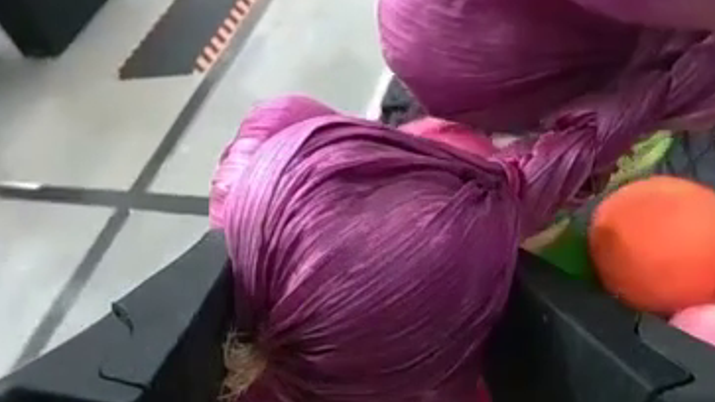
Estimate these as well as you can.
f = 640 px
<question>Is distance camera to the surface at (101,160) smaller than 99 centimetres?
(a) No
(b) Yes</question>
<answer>a</answer>
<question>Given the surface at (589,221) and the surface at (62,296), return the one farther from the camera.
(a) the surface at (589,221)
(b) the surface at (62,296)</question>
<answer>b</answer>
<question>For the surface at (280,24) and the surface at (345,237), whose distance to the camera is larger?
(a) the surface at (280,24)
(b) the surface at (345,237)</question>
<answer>a</answer>
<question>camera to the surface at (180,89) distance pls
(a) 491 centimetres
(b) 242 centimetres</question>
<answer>b</answer>
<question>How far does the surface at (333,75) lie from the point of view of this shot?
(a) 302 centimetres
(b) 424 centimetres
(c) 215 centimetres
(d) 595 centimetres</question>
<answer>c</answer>
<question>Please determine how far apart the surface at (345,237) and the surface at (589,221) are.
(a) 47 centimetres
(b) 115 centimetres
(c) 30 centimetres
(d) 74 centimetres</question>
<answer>c</answer>
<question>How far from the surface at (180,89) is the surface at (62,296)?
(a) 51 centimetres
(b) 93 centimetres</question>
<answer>b</answer>
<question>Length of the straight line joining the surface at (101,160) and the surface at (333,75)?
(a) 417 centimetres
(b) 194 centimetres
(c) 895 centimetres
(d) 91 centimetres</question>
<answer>d</answer>
